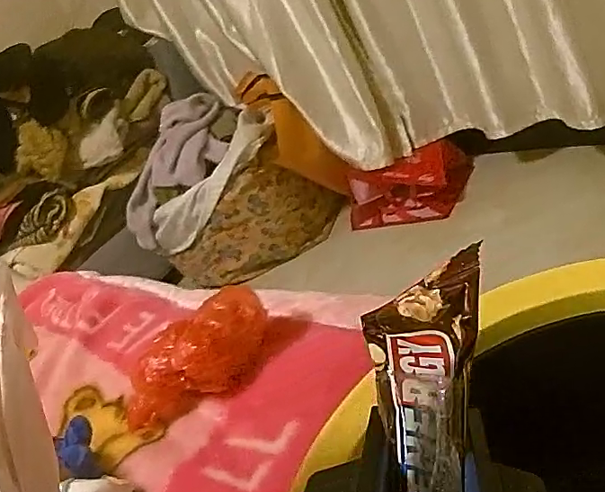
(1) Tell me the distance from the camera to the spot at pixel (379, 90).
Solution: Approx. 1.50 m.
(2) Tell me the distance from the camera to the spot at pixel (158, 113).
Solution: Approx. 1.91 m.
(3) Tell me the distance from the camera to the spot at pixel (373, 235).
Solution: Approx. 1.56 m.
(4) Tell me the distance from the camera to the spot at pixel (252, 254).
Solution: Approx. 1.62 m.
